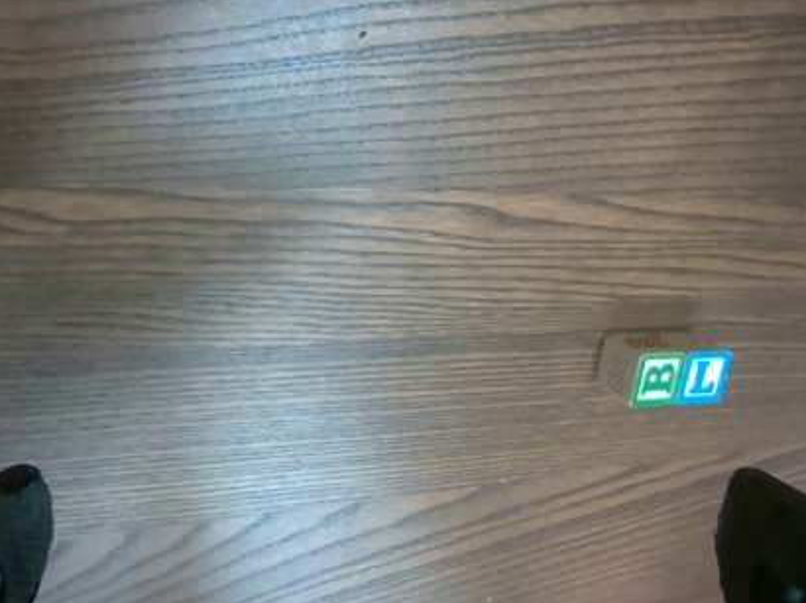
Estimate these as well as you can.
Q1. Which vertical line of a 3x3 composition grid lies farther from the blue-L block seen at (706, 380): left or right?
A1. left

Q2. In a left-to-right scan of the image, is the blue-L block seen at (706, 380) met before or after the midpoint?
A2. after

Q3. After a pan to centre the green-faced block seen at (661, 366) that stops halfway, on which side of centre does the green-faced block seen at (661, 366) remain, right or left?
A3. right

